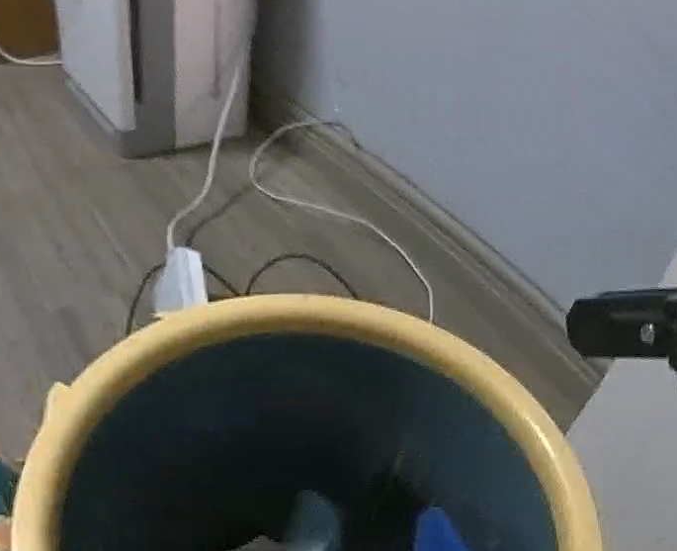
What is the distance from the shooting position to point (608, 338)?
174 millimetres

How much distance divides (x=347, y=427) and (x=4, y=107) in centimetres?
106.3

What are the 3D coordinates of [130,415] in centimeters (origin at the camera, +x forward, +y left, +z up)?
(27.4, 9.9, -6.7)

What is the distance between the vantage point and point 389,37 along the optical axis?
781 millimetres

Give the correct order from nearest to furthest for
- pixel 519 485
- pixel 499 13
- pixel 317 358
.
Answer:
pixel 519 485 < pixel 317 358 < pixel 499 13

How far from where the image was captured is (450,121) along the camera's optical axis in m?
0.75

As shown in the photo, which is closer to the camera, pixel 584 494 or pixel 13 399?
pixel 584 494

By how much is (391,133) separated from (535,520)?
650 mm

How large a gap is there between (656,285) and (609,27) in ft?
0.84

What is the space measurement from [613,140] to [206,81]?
0.63 metres

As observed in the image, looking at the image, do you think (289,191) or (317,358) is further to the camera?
(289,191)

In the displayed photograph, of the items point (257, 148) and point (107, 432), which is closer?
point (107, 432)

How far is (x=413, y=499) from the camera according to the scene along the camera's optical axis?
36.1 cm

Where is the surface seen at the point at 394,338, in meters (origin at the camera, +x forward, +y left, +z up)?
(0.325, -0.031, -0.033)

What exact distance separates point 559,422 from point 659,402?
0.24m

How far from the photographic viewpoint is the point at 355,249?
0.83m

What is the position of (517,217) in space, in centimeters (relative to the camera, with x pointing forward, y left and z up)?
(70.7, -21.6, 7.2)

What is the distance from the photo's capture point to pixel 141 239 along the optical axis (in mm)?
774

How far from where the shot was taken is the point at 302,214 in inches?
34.45

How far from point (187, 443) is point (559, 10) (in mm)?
552

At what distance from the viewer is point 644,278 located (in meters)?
0.58

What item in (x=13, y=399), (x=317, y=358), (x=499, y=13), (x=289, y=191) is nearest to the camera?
(x=317, y=358)

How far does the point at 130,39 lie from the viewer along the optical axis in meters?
0.82
